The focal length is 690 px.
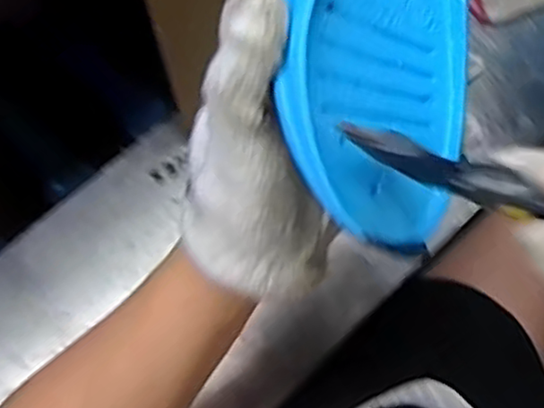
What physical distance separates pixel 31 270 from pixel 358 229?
13.71 inches

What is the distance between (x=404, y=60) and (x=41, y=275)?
35.7cm

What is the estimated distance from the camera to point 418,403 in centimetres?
42.7

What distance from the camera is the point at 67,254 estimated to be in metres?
0.542

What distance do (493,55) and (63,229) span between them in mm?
398

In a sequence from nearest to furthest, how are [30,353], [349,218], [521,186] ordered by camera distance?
[521,186]
[349,218]
[30,353]

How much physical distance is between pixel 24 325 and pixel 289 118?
34.5 cm

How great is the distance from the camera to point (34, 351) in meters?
0.526

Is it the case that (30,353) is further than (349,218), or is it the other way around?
(30,353)

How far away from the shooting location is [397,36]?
0.952 ft

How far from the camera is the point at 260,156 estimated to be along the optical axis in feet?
0.928

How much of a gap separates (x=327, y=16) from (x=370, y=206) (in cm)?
7.9

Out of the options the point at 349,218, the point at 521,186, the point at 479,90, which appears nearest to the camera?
the point at 521,186

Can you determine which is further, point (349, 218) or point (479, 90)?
point (479, 90)

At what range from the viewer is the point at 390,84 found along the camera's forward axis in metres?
0.291

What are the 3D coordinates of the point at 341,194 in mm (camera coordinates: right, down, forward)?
(27, -5, 269)

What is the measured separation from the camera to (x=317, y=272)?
0.329m

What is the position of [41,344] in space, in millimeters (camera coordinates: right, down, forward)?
(-169, 102, 528)

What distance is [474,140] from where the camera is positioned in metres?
0.586

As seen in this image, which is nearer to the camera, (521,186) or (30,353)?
(521,186)

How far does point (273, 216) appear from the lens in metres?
0.297

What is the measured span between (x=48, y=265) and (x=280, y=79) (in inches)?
13.30

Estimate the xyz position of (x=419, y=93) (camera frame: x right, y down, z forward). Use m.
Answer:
(0.065, -0.049, 0.297)
